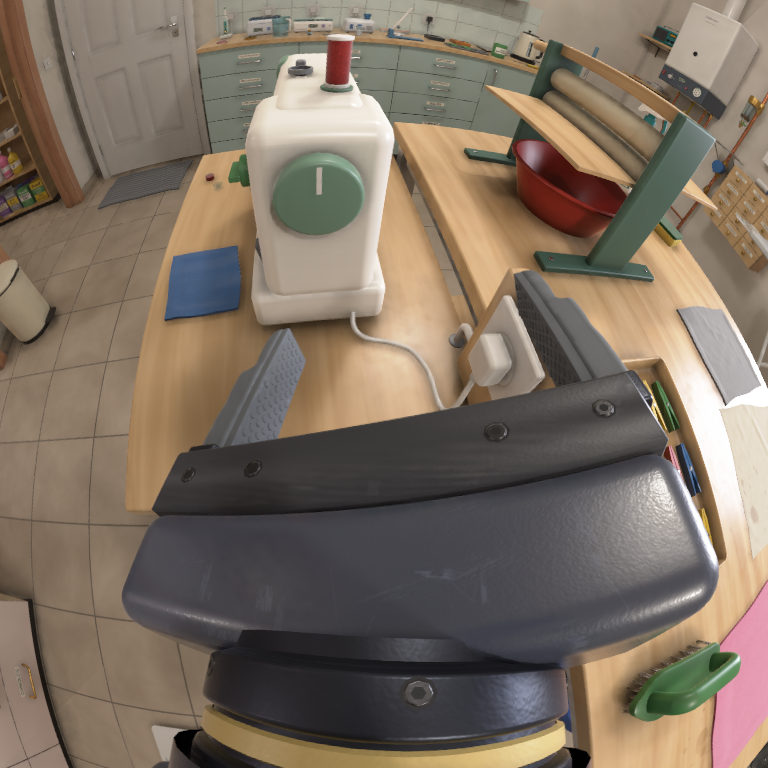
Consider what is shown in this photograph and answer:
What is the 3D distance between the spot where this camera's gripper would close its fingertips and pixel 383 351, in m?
0.285

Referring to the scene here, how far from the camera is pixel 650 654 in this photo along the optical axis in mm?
235

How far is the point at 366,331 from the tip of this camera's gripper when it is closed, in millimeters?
300

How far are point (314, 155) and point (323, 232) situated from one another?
72 mm

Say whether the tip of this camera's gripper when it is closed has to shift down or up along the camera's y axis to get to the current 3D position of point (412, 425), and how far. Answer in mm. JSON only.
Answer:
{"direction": "down", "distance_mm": 37}

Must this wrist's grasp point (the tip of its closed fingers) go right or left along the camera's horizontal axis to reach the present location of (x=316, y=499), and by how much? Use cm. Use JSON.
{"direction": "left", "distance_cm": 2.0}

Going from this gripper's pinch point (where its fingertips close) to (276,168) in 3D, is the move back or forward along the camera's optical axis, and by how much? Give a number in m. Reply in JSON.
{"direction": "forward", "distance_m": 0.088}

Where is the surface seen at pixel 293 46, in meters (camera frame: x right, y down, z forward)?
(-0.461, -1.718, 1.194)

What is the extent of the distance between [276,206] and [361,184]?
0.070 m

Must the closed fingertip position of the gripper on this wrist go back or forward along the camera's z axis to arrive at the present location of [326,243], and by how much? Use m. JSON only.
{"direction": "forward", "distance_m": 0.173}

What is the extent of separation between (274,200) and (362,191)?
7.1 centimetres

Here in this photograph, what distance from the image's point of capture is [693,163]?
0.285 meters

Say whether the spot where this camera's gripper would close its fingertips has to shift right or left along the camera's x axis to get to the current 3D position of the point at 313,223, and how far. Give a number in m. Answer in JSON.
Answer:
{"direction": "left", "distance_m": 0.068}

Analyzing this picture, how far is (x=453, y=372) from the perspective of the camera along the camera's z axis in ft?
1.434

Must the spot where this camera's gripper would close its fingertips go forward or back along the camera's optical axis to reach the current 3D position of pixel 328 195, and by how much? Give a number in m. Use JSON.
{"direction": "forward", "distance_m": 0.102}

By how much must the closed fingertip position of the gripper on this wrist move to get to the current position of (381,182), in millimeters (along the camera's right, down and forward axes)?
(-10, -147, 123)

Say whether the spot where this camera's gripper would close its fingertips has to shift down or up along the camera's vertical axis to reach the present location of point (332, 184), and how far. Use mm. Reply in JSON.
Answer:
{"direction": "up", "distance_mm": 127}

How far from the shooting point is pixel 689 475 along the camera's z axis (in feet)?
1.071

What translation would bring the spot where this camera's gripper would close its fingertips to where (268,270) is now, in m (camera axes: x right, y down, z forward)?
(-0.129, -0.091, 0.196)

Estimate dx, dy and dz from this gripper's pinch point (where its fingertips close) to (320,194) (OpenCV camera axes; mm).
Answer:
(-58, -122, 100)
